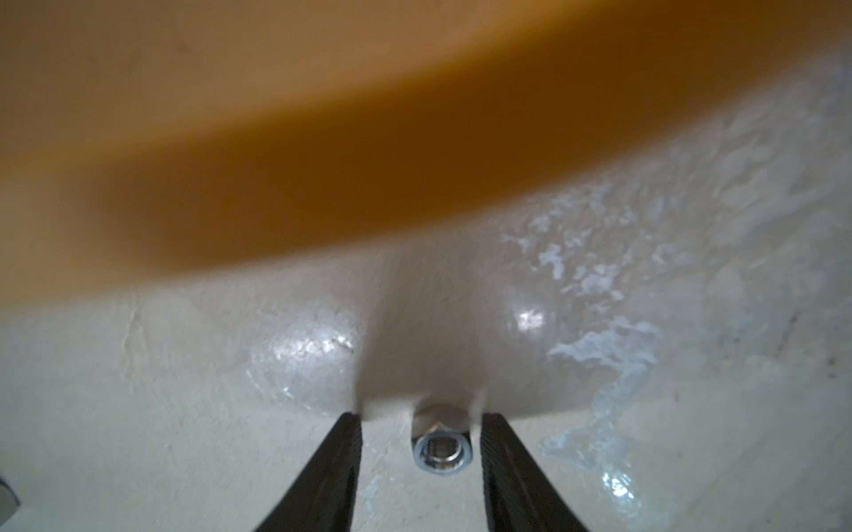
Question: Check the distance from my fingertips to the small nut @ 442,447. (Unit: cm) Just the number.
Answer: 1.0

